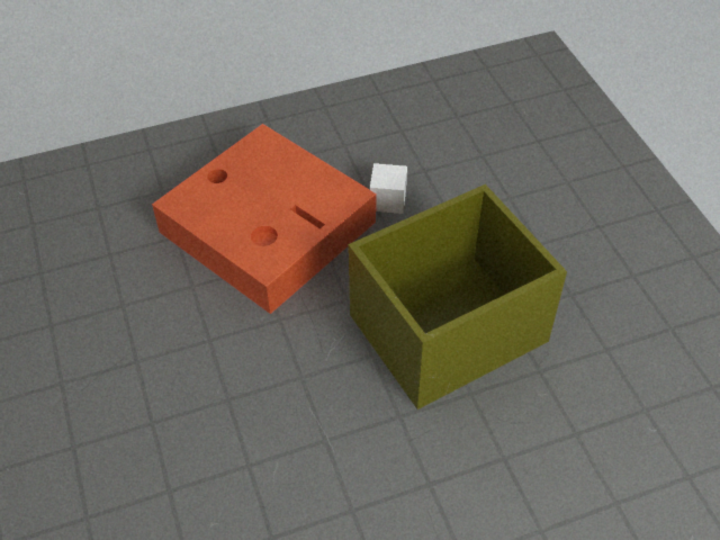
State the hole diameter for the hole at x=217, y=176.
1.6 cm.
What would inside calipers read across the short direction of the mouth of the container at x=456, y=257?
8.5 cm.
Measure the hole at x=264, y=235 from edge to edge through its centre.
2.1 cm.
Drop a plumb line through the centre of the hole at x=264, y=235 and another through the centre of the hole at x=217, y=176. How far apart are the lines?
7.7 cm.
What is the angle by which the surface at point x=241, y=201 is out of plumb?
90 degrees.
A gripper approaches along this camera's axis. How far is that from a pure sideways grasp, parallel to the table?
51 degrees.
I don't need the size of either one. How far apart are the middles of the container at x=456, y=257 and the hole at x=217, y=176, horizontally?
22.1 cm.
